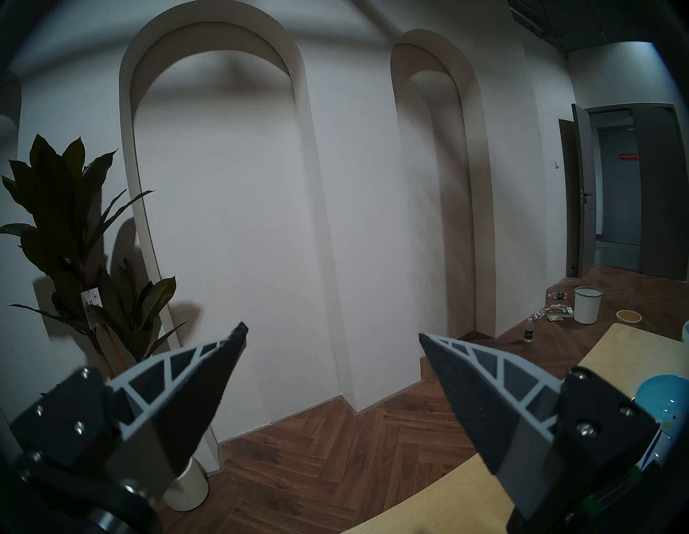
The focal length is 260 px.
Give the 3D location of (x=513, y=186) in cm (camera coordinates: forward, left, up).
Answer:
(188.1, -135.3, 60.9)

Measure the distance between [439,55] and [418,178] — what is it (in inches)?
36.43

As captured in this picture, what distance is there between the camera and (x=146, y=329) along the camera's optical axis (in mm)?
945

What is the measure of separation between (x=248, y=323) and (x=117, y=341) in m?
0.609

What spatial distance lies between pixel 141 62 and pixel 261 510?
2.095m

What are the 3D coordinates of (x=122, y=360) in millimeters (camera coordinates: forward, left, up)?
(875, 822, -364)

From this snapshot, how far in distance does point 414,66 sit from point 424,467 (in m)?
2.336

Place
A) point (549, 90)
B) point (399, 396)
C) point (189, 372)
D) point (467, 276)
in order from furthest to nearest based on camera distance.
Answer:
point (549, 90) → point (467, 276) → point (399, 396) → point (189, 372)

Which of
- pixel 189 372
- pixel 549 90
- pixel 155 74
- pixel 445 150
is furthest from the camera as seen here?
pixel 549 90

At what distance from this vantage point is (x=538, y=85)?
93.44 inches

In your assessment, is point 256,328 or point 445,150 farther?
point 445,150

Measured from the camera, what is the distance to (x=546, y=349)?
5.609 feet

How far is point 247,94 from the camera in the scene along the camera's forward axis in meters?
1.205

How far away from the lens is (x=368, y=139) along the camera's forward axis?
1.302 metres

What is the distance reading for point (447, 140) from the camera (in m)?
1.797

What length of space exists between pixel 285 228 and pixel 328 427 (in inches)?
44.97

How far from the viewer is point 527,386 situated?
6.8 cm

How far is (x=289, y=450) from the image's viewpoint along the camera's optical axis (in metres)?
1.288

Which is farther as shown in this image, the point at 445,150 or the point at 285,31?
the point at 445,150

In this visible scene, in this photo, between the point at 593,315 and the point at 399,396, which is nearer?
the point at 399,396

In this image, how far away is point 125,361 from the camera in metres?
0.890

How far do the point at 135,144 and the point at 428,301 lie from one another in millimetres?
1975

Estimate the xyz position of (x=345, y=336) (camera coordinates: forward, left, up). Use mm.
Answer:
(1394, -41, -385)
